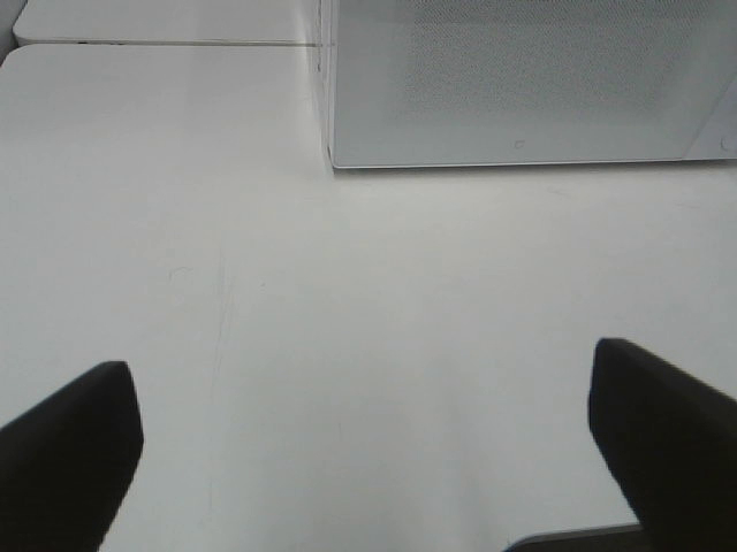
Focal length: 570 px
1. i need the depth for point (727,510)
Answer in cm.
Looks like 8.1 cm.
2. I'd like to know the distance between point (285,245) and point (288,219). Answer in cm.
Looks like 3.1 cm.
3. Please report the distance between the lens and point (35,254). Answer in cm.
Maybe 45.3 cm.
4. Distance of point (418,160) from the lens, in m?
0.528 m from the camera.
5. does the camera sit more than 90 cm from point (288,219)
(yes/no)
No.
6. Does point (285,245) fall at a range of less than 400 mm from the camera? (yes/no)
No.
